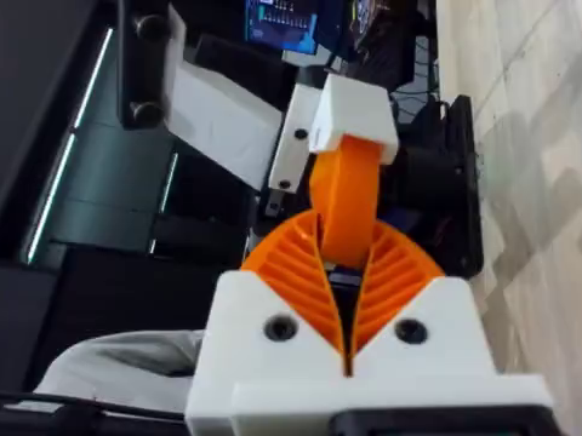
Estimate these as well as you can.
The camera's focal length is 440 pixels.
The actual distance between the spot at pixel (18, 110) and the spot at pixel (541, 98) is close to 2.6 meters.
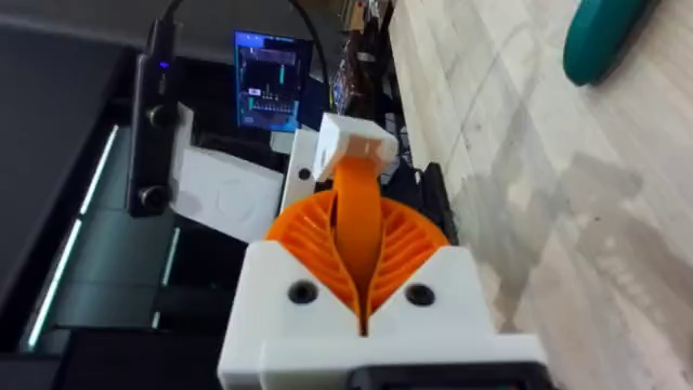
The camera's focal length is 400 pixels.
The actual distance between the spot at pixel (26, 262) and the spot at pixel (216, 258) is close to 2.0 meters.
